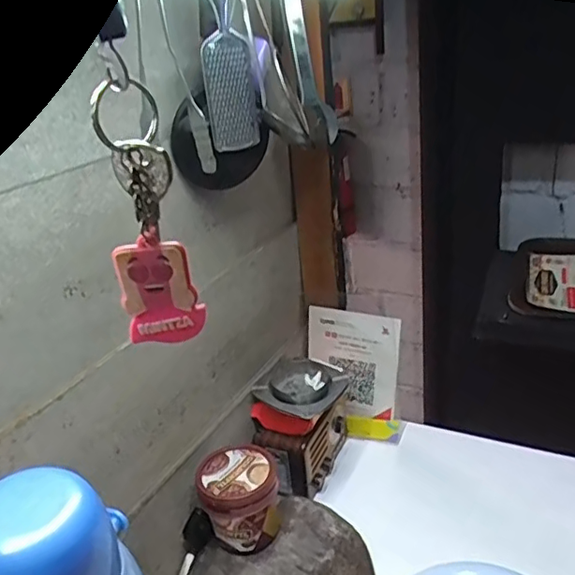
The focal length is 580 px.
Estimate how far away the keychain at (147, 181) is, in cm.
20.9
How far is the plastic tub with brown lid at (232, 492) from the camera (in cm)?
69.2
